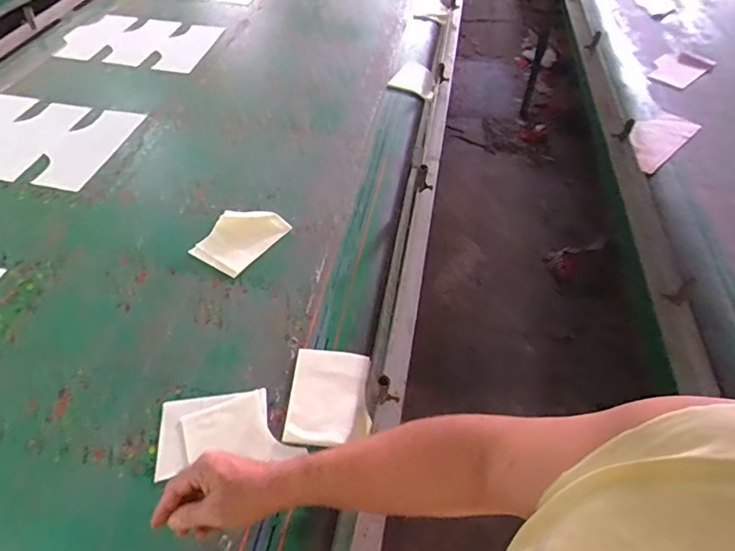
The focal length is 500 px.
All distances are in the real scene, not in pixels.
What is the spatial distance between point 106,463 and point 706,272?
1.03 metres

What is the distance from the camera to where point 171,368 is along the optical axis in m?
0.78

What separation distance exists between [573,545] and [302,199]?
2.846 feet

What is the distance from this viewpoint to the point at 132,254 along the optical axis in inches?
36.32

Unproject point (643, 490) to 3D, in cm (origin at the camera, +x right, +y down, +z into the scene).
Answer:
(16.1, 12.5, 28.9)

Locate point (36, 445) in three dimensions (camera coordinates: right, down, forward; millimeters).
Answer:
(-458, 236, 687)

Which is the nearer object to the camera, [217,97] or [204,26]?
[217,97]

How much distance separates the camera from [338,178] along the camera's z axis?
1.12 m

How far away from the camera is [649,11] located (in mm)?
1738

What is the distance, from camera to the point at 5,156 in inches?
43.04

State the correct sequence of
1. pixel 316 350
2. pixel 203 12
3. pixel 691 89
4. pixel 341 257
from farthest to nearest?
pixel 203 12 → pixel 691 89 → pixel 341 257 → pixel 316 350

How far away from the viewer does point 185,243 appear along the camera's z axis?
0.95 metres

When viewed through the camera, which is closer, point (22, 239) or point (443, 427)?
point (443, 427)

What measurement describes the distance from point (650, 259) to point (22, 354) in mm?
1091

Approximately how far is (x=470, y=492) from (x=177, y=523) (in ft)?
1.05

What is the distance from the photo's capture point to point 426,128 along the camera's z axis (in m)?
1.28

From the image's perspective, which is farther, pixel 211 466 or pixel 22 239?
pixel 22 239

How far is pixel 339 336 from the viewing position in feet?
2.71

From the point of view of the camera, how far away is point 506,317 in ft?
6.45

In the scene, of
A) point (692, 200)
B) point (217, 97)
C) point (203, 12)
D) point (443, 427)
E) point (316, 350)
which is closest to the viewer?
point (443, 427)

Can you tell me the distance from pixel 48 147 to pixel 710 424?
1.30m

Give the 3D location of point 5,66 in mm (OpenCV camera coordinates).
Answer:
(-992, -571, 1359)

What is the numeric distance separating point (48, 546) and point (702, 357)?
100.4cm
